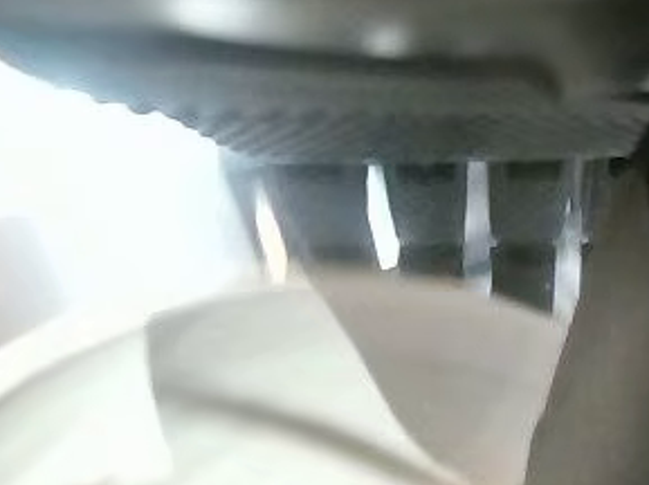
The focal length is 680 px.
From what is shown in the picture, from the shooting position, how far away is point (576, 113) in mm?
61

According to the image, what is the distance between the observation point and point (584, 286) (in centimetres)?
6.0

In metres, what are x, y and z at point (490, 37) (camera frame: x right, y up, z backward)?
(0.013, 0.016, -0.055)

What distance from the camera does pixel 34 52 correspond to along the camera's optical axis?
0.066 metres

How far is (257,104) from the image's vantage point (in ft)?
0.226

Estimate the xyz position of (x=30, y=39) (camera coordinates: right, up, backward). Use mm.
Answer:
(-22, 15, -65)

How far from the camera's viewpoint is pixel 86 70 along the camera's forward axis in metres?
0.067

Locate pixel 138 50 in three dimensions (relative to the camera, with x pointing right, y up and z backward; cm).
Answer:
(-1.4, 1.5, -6.4)

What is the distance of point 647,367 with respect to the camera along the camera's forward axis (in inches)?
1.89

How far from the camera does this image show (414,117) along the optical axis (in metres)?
0.066

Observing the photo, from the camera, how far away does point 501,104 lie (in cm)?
6.2

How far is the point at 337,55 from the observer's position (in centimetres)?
6.0
